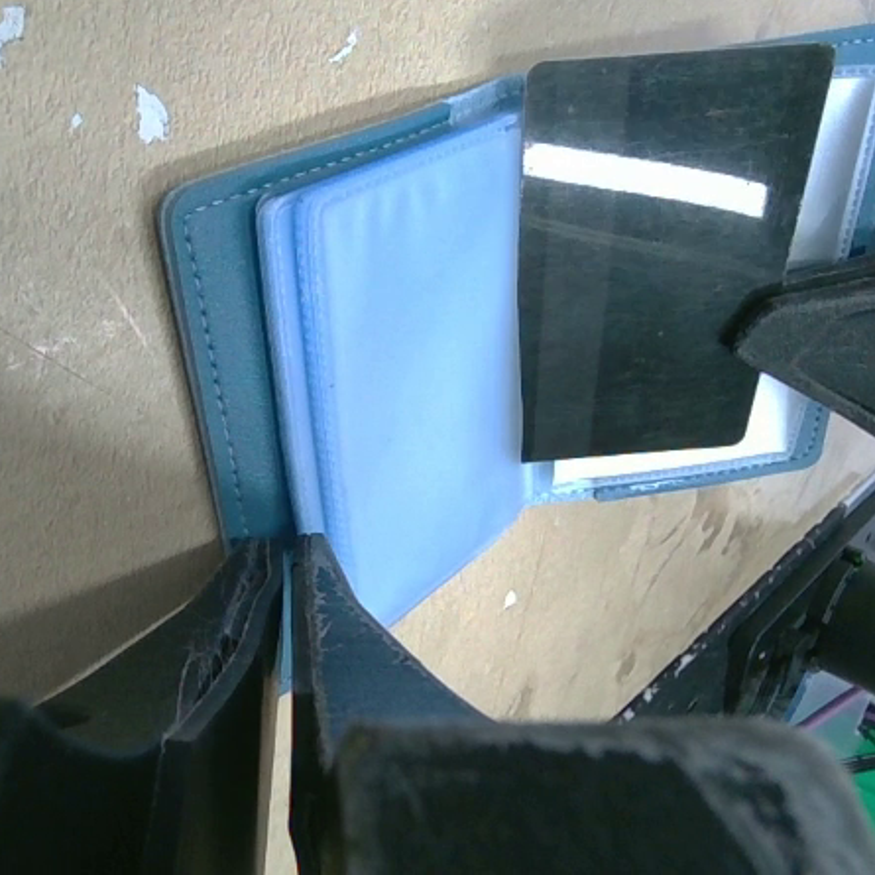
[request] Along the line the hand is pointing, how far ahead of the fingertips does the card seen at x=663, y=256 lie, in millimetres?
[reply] 54 mm or so.
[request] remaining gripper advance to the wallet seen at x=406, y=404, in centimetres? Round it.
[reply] 2 cm.
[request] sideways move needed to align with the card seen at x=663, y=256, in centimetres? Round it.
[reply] Estimate: 7 cm to the right.
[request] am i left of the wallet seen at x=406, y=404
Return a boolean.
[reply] true
